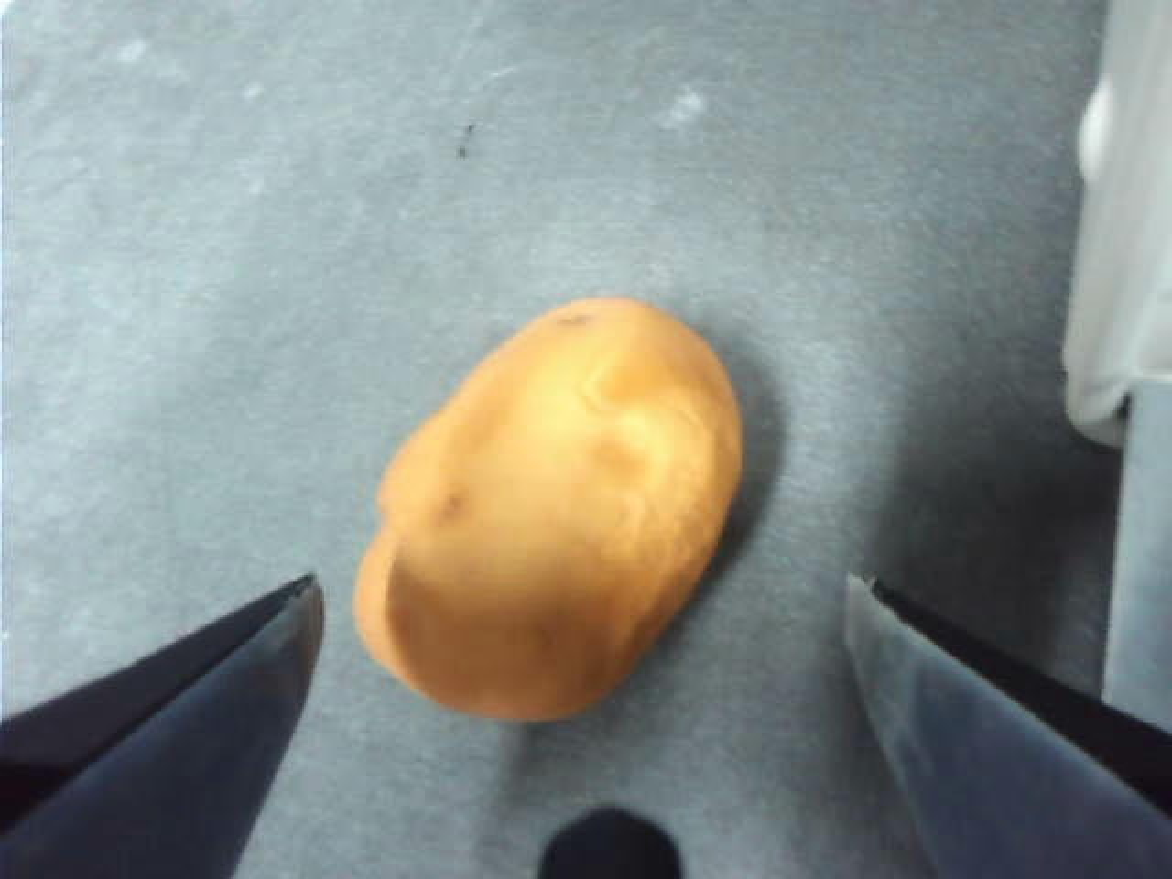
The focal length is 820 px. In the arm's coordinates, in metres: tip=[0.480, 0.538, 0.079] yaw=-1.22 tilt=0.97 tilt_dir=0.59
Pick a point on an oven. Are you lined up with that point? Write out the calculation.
Oven: pixel (1139, 237)
Spot straight below the gripper: (599, 596)
Error right in the image ≈ 0.086 m
Error up in the image ≈ 0.040 m
Image right, in the arm's axes = (cos(yaw), sin(yaw)) = (cos(-1.22), sin(-1.22)) = (0.344, -0.939)
Image up, in the arm's axes = (-sin(yaw), cos(yaw)) = (0.939, 0.344)
Move = error right × image right + error up × image up = 0.086 × (0.344, -0.939) + 0.040 × (0.939, 0.344) = (0.067, -0.067) m
Goal = tip + move = (0.480, 0.538) + (0.067, -0.067) = (0.547, 0.471) m
Length of the move = √(0.067² + (-0.067)²) = 0.095 m
Lined up (within 0.02 m)? 0.095 ≥ 0.02, so no
